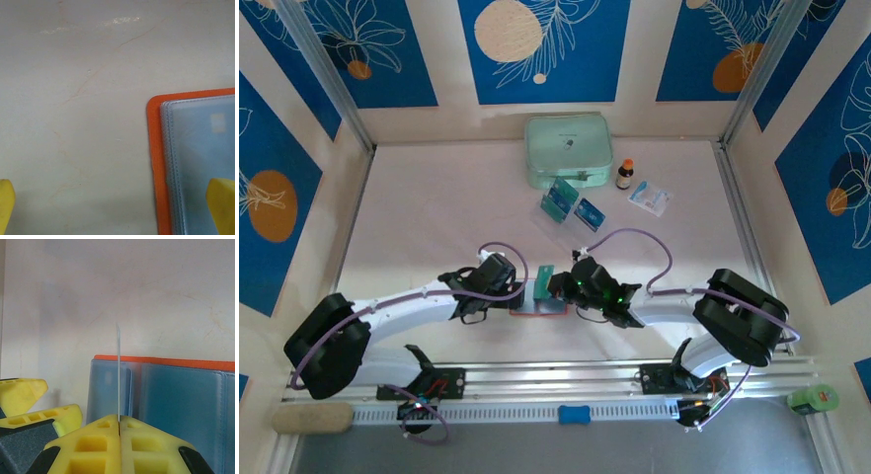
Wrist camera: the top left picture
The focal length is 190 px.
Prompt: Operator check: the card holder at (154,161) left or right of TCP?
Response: right

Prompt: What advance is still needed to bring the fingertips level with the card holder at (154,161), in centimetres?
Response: 2.4

